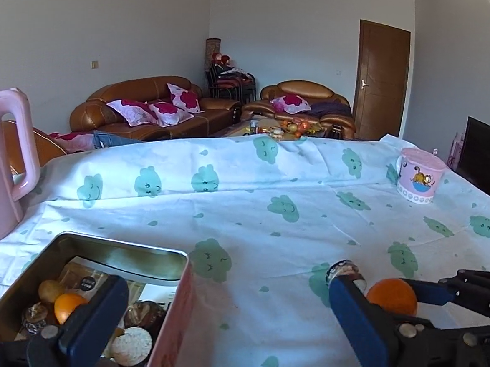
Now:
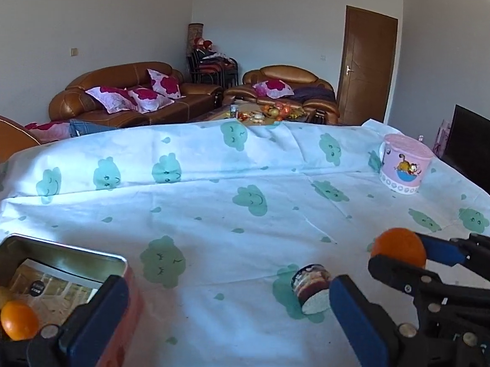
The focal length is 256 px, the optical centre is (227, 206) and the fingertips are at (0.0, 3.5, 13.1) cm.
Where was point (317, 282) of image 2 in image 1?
[349, 274]
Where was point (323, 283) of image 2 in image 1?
[354, 275]
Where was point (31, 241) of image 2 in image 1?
[86, 239]
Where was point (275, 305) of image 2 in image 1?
[312, 296]
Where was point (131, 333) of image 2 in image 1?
[187, 320]
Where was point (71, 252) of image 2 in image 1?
[127, 250]
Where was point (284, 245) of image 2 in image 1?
[316, 246]
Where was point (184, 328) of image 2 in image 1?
[234, 316]
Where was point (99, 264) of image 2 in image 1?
[154, 260]
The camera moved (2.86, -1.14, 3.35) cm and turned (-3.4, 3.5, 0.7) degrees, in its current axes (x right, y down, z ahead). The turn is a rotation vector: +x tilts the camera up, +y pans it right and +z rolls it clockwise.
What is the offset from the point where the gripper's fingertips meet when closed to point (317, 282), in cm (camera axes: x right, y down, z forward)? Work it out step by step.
In image 1: (349, 274)
Lens distortion: too large to triangulate
Depth ≈ 18.9 cm
Right of the camera ≈ 7.1 cm
Down from the camera ≈ 6.1 cm
Offset = (right, down, depth) − fingertips = (7.1, 6.1, 18.9) − (0.0, 3.5, 13.1) = (7.1, 2.6, 5.8) cm
Is that point where the fingertips would close? no
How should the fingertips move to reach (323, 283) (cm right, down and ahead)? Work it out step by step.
In image 1: (354, 275)
Lens distortion: too large to triangulate
Depth ≈ 18.6 cm
Right of the camera ≈ 7.6 cm
Down from the camera ≈ 6.1 cm
Offset = (right, down, depth) − fingertips = (7.6, 6.1, 18.6) − (0.0, 3.5, 13.1) = (7.6, 2.6, 5.5) cm
Is that point where the fingertips would close? no
